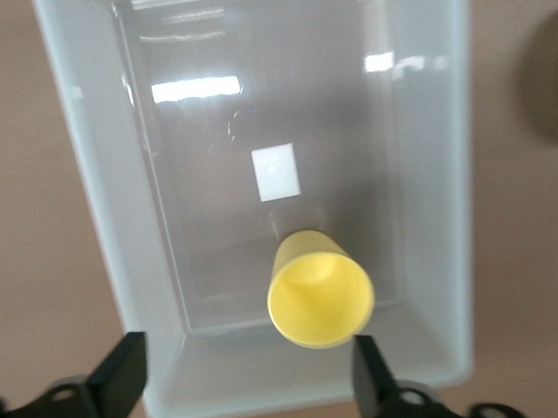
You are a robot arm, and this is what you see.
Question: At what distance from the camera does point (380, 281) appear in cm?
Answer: 38.2 cm

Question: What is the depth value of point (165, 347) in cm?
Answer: 33.4 cm

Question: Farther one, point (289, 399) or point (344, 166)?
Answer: Point (344, 166)

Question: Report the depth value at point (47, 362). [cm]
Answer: 38.3 cm

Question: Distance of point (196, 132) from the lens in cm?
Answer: 33.8 cm

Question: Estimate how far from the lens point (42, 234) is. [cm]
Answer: 35.2 cm

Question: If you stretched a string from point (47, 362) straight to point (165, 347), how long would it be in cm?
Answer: 14.3 cm

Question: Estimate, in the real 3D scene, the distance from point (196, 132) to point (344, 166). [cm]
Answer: 13.2 cm

